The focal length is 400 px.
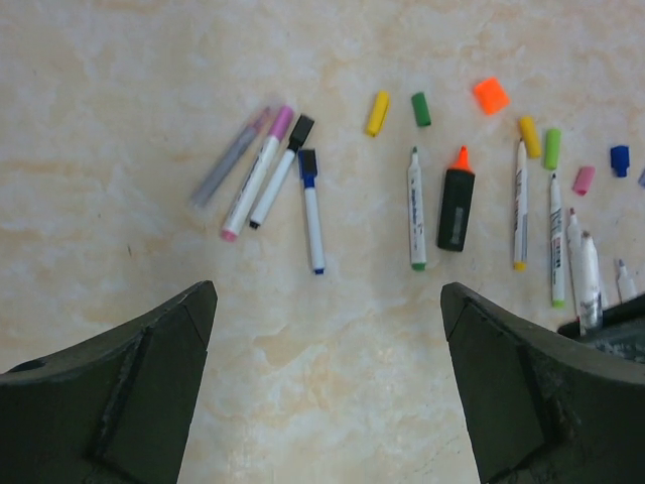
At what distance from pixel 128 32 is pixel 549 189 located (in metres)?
0.410

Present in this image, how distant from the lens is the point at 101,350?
3.37 inches

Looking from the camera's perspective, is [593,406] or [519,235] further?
[519,235]

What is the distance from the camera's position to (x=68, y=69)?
29.9cm

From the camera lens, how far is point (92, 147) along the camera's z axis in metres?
0.295

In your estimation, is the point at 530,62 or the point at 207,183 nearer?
the point at 207,183

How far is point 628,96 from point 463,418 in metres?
0.402

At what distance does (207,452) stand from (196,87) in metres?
0.284

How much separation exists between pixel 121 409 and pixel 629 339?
0.229 meters

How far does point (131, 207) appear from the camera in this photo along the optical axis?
0.973ft

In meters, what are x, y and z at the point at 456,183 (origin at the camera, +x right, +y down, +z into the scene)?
(0.115, -0.053, 0.352)

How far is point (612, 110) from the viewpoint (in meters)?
0.432

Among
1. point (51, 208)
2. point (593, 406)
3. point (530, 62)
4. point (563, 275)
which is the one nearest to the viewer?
point (593, 406)

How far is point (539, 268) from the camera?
379mm

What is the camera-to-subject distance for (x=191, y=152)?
0.313 metres

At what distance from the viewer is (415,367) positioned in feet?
1.097

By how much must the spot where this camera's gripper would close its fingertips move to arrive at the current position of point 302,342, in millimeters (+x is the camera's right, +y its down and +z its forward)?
(-21, 60, 165)

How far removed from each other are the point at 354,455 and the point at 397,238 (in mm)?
181

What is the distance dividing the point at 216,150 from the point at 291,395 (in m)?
0.204

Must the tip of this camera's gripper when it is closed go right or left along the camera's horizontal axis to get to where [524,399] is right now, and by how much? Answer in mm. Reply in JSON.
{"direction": "right", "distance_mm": 42}

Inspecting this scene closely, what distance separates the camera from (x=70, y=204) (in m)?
0.286

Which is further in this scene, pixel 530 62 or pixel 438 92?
pixel 530 62

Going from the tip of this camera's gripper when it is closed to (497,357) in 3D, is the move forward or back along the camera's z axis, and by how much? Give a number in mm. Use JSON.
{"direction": "back", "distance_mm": 51}

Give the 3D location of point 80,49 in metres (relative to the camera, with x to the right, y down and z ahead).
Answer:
(-0.193, -0.150, 0.303)

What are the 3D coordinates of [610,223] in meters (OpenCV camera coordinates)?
(0.296, -0.020, 0.408)

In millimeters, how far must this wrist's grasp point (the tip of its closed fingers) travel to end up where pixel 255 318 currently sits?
173

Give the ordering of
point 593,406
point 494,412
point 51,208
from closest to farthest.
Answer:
point 593,406, point 494,412, point 51,208
